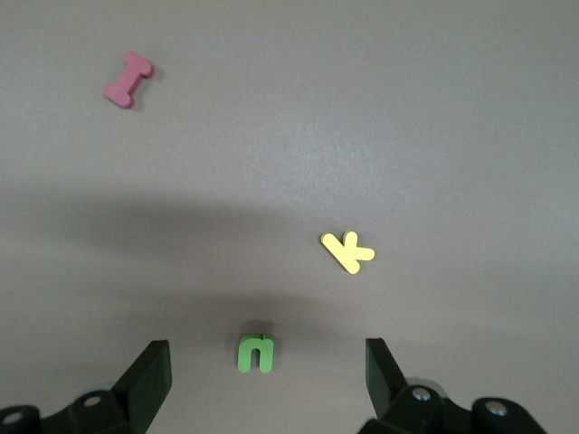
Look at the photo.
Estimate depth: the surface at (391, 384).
~0.114m
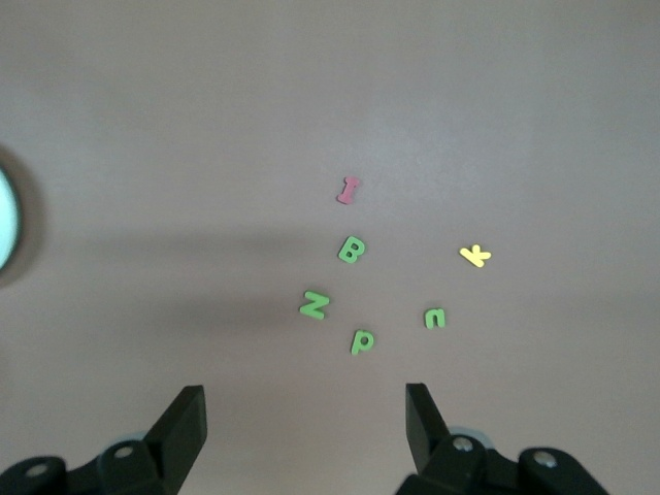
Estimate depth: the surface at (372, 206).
~0.490m
